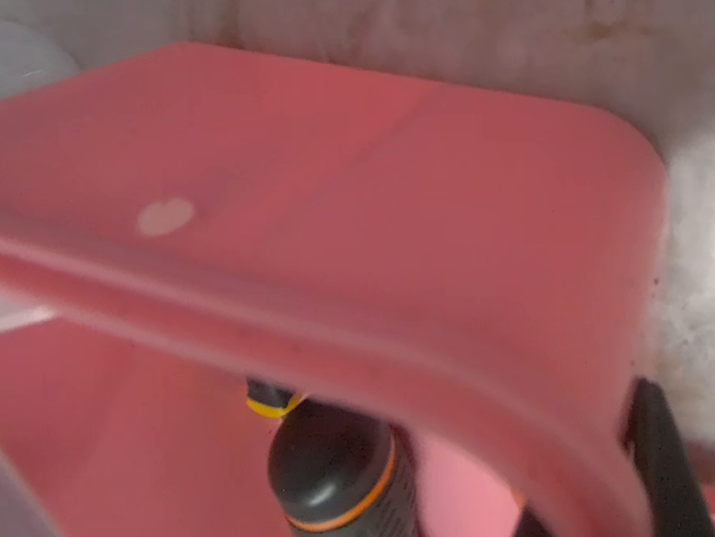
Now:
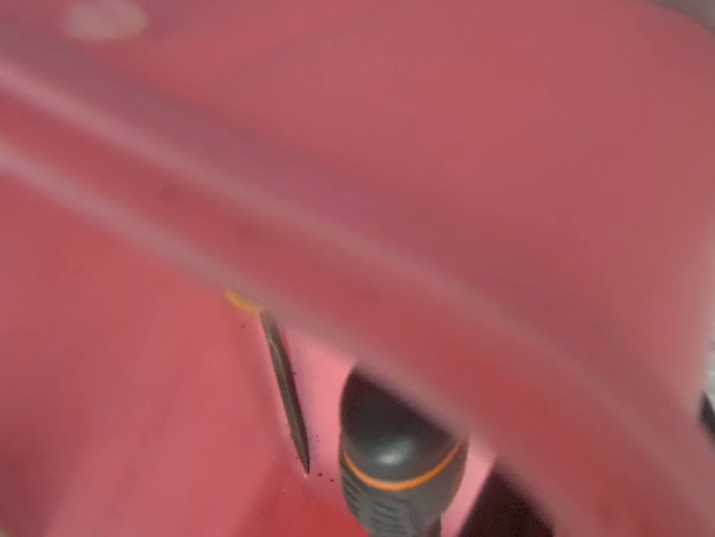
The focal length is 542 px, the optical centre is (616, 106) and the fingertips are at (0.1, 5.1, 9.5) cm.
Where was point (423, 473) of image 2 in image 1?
[356, 504]
